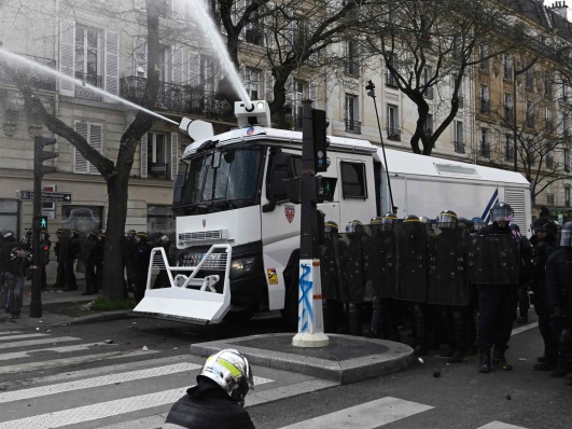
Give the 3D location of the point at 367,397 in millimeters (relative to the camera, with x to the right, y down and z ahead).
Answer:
(800, 1785, 6695)

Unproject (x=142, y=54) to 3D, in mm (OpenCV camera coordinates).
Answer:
(-3716, -4149, 17237)

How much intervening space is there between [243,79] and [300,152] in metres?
8.29

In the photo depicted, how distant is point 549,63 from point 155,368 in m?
28.9

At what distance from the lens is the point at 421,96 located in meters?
21.3

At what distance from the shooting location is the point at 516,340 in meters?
10.6

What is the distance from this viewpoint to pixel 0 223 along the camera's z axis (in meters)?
21.6

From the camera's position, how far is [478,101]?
41955 millimetres

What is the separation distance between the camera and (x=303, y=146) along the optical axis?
27.5 ft

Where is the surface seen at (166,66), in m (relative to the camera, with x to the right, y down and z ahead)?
(-3.99, -4.94, 22.22)

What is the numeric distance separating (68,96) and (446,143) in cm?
2461

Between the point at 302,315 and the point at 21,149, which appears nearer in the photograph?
the point at 302,315

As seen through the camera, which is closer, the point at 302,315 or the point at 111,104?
the point at 302,315

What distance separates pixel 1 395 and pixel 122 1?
1268 cm

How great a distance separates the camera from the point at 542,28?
26541 millimetres

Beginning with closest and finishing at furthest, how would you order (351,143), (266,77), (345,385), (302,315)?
1. (345,385)
2. (302,315)
3. (351,143)
4. (266,77)

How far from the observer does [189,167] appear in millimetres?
11389

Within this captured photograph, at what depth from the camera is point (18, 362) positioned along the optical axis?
28.7ft

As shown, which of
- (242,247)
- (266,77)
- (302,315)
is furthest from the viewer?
(266,77)

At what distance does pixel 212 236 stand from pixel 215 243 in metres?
0.11

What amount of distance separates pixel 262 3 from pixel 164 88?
1074 centimetres

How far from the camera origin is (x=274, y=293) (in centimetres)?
1027
